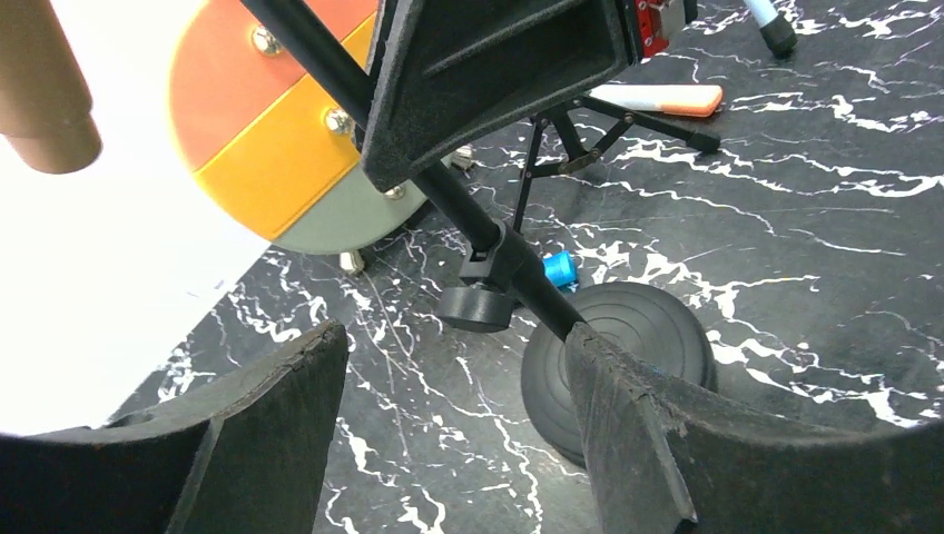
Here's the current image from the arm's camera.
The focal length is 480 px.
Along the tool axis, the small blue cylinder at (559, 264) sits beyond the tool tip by 13.9 centimetres.
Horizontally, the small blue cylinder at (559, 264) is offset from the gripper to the right.
